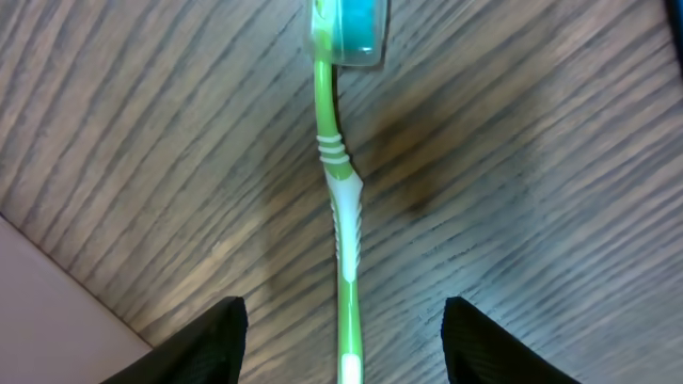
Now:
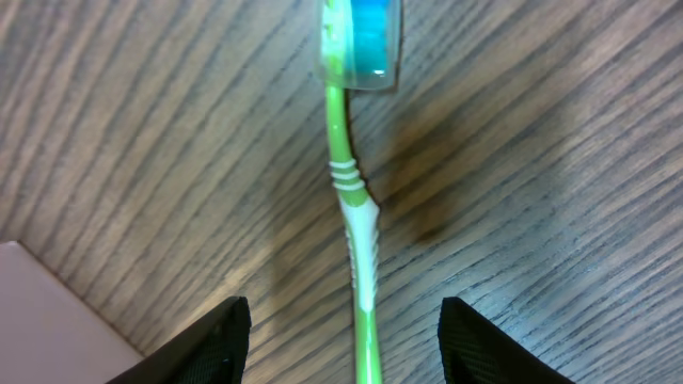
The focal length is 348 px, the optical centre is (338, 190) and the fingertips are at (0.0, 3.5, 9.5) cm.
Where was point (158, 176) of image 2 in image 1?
[145, 148]
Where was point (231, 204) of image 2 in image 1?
[218, 177]
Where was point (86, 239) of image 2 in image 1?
[70, 211]
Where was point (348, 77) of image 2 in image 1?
[336, 53]
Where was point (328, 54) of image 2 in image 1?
[317, 30]
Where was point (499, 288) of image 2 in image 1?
[475, 261]
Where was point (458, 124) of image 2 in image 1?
[439, 103]
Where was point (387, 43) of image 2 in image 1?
[375, 21]
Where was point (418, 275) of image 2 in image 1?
[399, 248]
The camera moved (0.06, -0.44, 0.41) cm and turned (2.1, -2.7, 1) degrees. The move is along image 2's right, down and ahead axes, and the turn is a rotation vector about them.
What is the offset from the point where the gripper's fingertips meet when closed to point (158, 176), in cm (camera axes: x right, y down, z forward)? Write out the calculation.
Match in image 1: (145, 148)
Lens distortion: small
Without the rotation = (145, 148) rotated by (-2.1, 2.7, -1) degrees = (166, 165)
Shift in y = 165 − 176 = -11 px
Pixels from centre = 165 − 190 = -25 px
Depth = (focal length × move down − pixels from centre × move ahead) ÷ shift = (348 × (-0.44) − (-25) × 0.41) ÷ (-11) = (-153.12 − (-10.25)) ÷ (-11) = -142.87 ÷ (-11) = 13.0 cm
Right of the camera = (x − centre x) × depth ÷ focal length = (158 − 338) × 13.0 ÷ 348 = -6.7 cm
Down from the camera = (y − centre y) × depth ÷ focal length = (176 − 190) × 13.0 ÷ 348 = -0.5 cm
Offset = (right, down, depth) − fingertips = (-6.7, -0.5, 13.0) − (0.0, 3.5, 9.5) = (-6.7, -4.0, 3.5) cm
Would the fingertips close on that exact spot? no
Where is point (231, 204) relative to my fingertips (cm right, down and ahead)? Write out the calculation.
Match in image 1: (218, 177)
Lens distortion: small
Without the rotation = (218, 177) rotated by (-2.1, 2.7, -1) degrees = (236, 192)
Shift in y = 192 − 204 = -12 px
Pixels from centre = 192 − 190 = 2 px
Depth = (focal length × move down − pixels from centre × move ahead) ÷ shift = (348 × (-0.44) − 2 × 0.41) ÷ (-12) = (-153.12 − 0.82) ÷ (-12) = -153.94 ÷ (-12) = 12.8 cm
Right of the camera = (x − centre x) × depth ÷ focal length = (231 − 338) × 12.8 ÷ 348 = -3.9 cm
Down from the camera = (y − centre y) × depth ÷ focal length = (204 − 190) × 12.8 ÷ 348 = 0.5 cm
Offset = (right, down, depth) − fingertips = (-3.9, 0.5, 12.8) − (0.0, 3.5, 9.5) = (-3.9, -3.0, 3.3) cm
Would the fingertips close on that exact spot? no
